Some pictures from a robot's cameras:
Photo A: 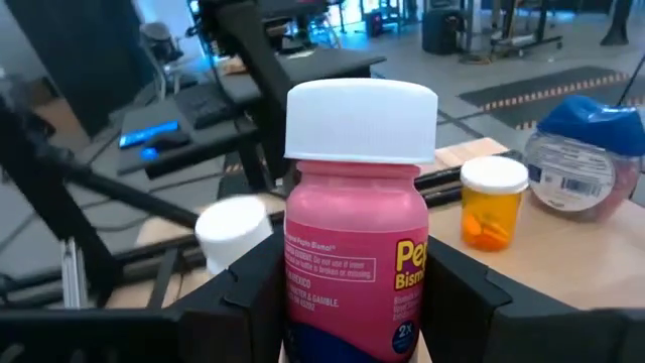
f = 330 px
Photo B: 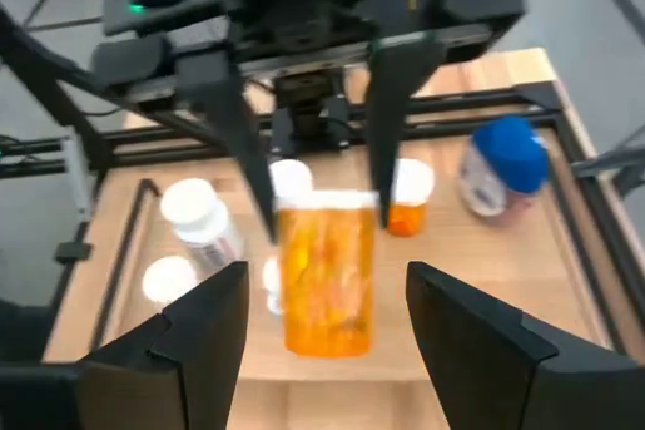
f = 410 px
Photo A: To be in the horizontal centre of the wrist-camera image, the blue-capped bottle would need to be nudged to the left.
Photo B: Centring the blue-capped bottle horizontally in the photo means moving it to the left.
